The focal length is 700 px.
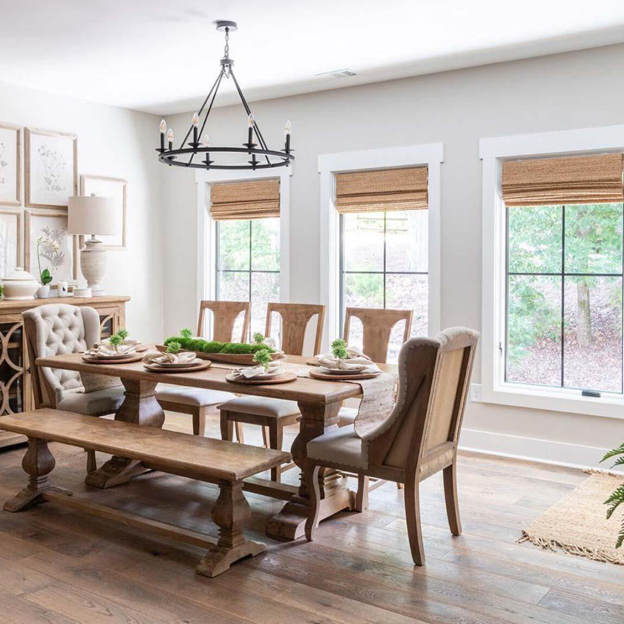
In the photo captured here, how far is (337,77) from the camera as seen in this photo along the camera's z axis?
479 cm

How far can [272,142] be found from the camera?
5497 millimetres

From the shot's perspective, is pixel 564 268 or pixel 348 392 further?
pixel 564 268

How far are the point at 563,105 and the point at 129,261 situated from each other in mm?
3584

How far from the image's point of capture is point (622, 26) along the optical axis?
12.3 ft

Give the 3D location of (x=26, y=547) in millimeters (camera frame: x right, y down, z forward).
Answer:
(-1239, 1024, 3027)

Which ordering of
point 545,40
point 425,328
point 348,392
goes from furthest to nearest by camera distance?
point 425,328 → point 545,40 → point 348,392

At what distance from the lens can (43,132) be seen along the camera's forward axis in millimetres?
5151

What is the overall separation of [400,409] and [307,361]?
110cm

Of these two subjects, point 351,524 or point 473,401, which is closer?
point 351,524

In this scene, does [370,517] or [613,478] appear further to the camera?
[613,478]

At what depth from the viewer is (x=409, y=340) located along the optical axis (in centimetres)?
272

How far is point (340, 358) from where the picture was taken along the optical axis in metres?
3.41

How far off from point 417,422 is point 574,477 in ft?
6.03

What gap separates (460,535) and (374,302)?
224 cm

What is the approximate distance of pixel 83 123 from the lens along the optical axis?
17.9ft

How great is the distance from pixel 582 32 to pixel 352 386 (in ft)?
7.90

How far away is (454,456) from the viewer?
315 centimetres

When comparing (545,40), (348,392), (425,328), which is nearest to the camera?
(348,392)

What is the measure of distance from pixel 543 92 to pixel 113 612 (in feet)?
12.2

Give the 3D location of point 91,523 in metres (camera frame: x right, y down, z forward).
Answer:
(-1.06, 1.01, 3.34)

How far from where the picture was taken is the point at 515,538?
316cm

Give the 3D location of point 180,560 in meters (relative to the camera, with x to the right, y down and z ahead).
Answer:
(-0.55, 1.04, 2.92)
